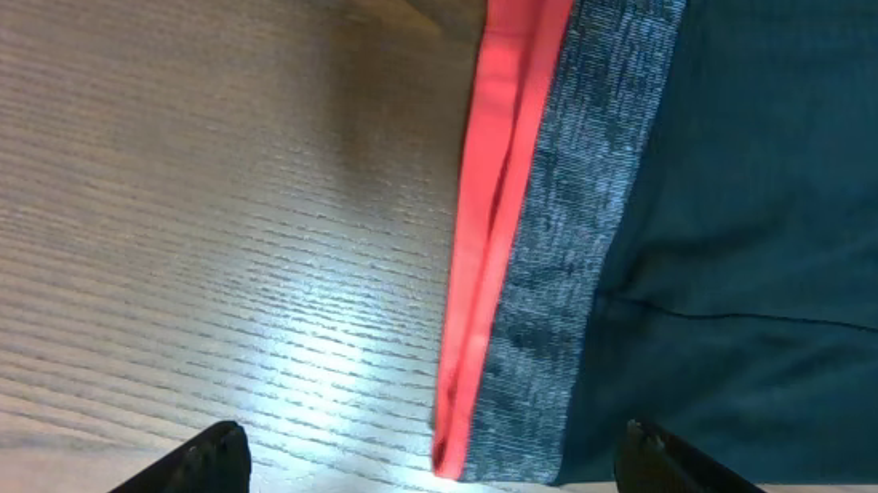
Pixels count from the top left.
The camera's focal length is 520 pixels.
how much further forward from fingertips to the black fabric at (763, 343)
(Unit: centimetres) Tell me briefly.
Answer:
Estimated 11.1 cm.
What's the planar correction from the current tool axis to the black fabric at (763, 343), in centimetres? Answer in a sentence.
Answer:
It's 13.9 cm to the right and 5.4 cm down in the gripper's frame.
